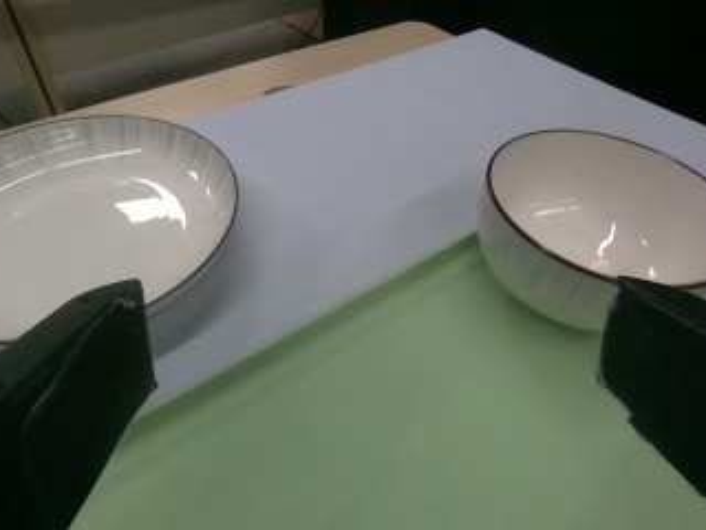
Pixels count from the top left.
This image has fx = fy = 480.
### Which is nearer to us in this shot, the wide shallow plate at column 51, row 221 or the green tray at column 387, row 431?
I'd say the green tray.

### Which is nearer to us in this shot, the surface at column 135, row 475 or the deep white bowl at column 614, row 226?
I'd say the surface at column 135, row 475.

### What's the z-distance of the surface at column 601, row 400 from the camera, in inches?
Close to 9.0 inches.

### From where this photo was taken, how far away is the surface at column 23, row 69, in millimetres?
The depth is 1152 millimetres.

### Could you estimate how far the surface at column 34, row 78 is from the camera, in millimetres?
Estimated at 1189 millimetres.

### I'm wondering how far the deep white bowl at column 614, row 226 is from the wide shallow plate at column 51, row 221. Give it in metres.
0.326 metres or so.

